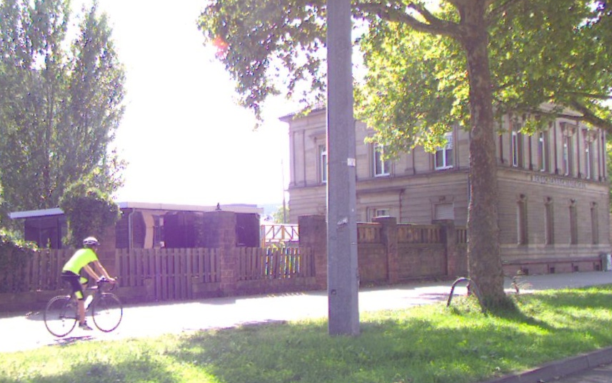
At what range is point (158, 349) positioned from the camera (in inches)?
360

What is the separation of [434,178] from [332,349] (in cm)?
3187

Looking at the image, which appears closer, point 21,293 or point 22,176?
point 21,293

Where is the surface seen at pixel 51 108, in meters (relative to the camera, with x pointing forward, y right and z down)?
(32.24, -11.93, -3.86)

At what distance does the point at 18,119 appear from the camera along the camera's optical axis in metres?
28.9

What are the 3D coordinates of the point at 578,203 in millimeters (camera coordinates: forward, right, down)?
(45126, 15272, 757)

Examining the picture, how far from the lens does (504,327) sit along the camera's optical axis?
1196 cm

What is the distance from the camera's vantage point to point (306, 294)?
2131 centimetres

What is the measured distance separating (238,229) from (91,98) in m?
13.2

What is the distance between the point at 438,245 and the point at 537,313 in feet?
59.1

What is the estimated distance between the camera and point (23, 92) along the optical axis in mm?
28436

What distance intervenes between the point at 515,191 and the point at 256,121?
2111cm

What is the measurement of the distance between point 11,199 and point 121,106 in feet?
22.0

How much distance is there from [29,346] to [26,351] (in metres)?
0.71

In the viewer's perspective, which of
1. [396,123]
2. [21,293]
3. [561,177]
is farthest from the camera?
[561,177]

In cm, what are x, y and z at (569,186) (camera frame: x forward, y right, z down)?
(4393, 1440, -16)

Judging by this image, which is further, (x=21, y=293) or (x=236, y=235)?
(x=236, y=235)

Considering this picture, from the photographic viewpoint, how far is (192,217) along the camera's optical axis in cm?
2238

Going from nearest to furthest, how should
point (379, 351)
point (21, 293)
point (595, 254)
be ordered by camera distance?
point (379, 351) → point (21, 293) → point (595, 254)

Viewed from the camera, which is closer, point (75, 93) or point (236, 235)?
point (236, 235)

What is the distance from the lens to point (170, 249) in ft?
65.0

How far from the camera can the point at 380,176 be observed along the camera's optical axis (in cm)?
4083

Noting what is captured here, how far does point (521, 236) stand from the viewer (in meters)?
38.5
